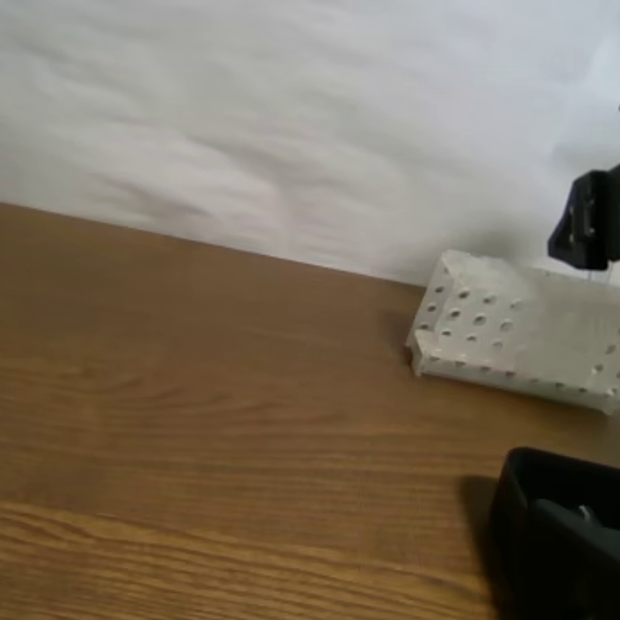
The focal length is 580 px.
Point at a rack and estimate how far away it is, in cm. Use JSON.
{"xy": [531, 330], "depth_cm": 46.0}
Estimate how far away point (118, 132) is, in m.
0.58
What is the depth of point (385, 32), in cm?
52.6
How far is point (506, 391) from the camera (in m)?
0.49
